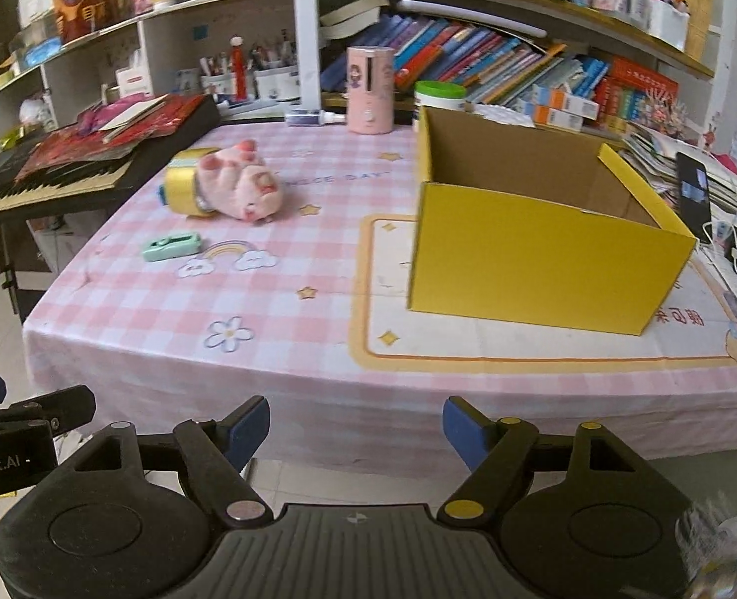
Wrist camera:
Input: Who's farther from the camera here, the spot at pixel column 396, row 259 or the spot at pixel column 278, row 386?
(A) the spot at pixel column 278, row 386 (B) the spot at pixel column 396, row 259
Output: (B) the spot at pixel column 396, row 259
Input: What is the depth value of the spot at pixel column 573, row 352?
(A) 18.9 centimeters (B) 12.4 centimeters (C) 28.7 centimeters
Output: (C) 28.7 centimeters
Input: Determine whether the spot at pixel column 358, row 236 is positioned at a distance of less than 30 centimeters from the camera.
(A) Yes (B) No
Output: (B) No
Input: Depth reading at the spot at pixel column 444, row 335?
(A) 29.9 centimeters (B) 11.7 centimeters (C) 47.9 centimeters (D) 18.7 centimeters
Output: (A) 29.9 centimeters
